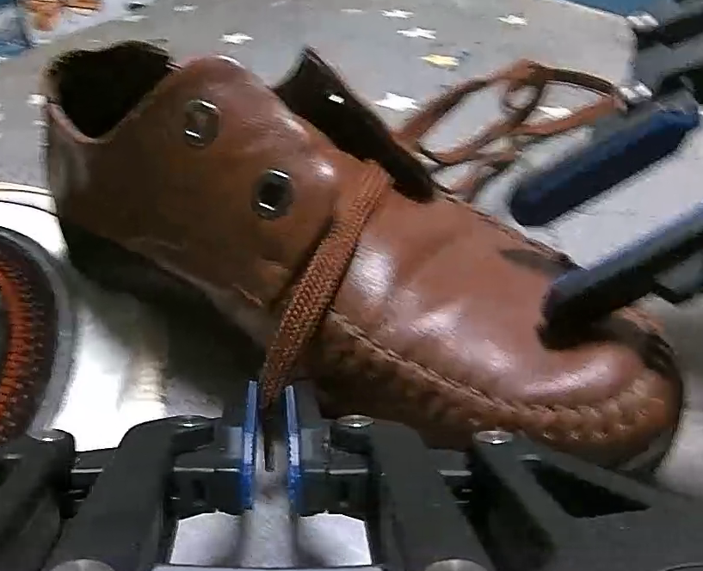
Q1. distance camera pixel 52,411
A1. Pixel 52,411 sits about 20.1 cm away.

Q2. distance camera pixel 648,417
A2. Pixel 648,417 sits about 14.2 cm away.

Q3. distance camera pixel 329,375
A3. Pixel 329,375 sits about 16.4 cm away.

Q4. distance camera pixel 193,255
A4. Pixel 193,255 sits about 17.7 cm away.

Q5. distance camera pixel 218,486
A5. Pixel 218,486 sits about 10.6 cm away.

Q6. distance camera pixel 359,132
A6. Pixel 359,132 sits about 17.8 cm away.

